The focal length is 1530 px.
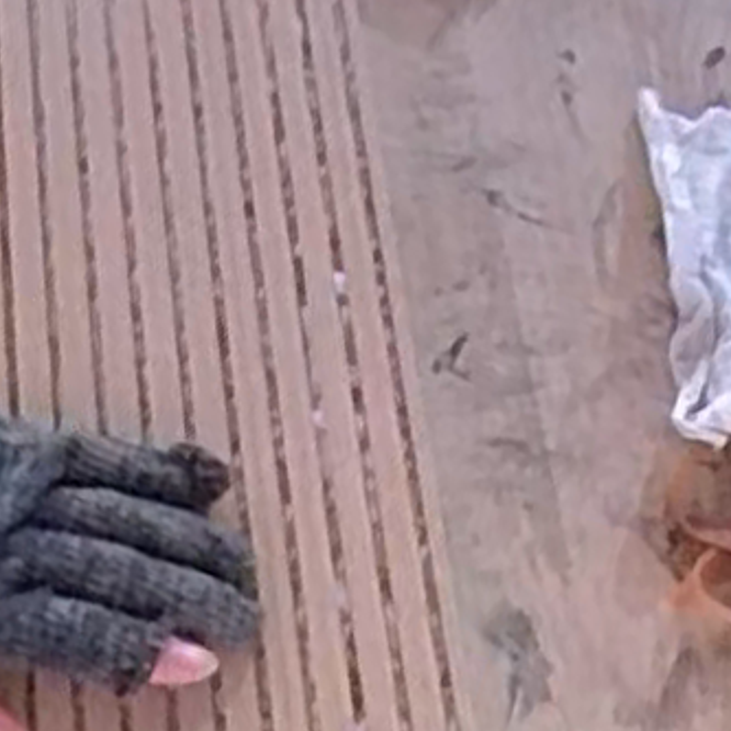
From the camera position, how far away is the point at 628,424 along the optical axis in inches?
24.89

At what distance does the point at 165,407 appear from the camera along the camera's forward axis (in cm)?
56.6

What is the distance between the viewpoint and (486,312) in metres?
0.660

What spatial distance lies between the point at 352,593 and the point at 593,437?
0.486 feet

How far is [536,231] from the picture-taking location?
677 mm

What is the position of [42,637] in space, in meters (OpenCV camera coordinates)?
(-0.103, 0.087, 0.485)

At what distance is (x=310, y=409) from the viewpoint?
56.4 centimetres

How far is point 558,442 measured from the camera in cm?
63.1

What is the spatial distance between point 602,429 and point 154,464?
0.652 ft

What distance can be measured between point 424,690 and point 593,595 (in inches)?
4.42

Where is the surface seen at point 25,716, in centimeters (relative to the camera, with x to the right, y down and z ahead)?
(-11.2, 11.5, 49.9)

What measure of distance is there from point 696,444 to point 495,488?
84 mm

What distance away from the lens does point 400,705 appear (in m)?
0.515

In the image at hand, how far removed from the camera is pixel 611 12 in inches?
28.76

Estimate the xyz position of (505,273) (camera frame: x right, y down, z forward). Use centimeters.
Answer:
(6.1, -3.9, 66.6)

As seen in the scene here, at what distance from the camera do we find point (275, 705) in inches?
20.19

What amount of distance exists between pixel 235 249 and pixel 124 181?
0.176 ft
